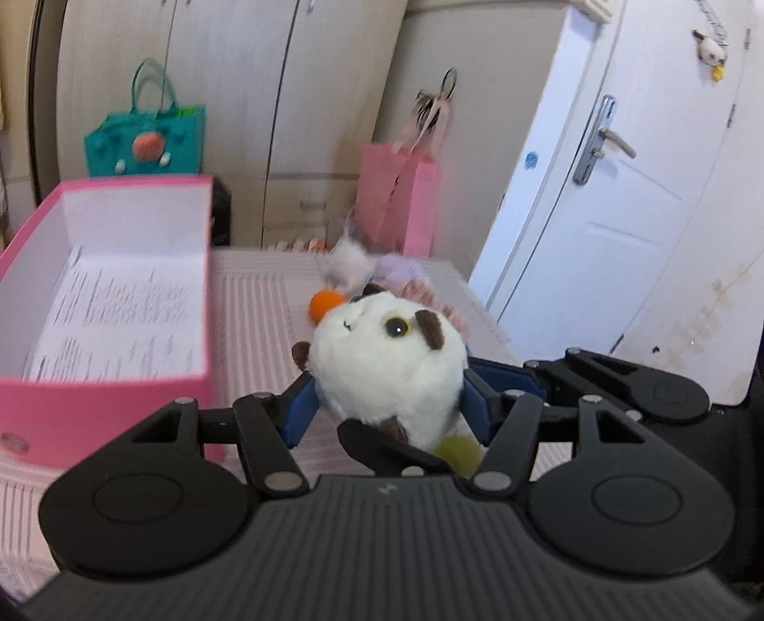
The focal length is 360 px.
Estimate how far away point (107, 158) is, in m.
0.613
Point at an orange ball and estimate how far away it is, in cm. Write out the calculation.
Position in the image: (319, 300)
Edge pixels: (309, 314), (338, 291)
Size in pixels = sqrt((338 - 309)^2 + (314 - 291)^2) = 37 px
Real size: about 3.9 cm
Distance = focal length * real size / size in pixels = 360 * 3.9 / 37 = 37.9 cm
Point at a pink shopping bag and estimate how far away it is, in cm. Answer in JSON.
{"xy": [396, 203], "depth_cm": 89.5}
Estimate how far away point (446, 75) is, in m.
0.801
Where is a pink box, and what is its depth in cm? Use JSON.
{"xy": [104, 277], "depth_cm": 32.9}
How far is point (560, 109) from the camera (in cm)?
57.1
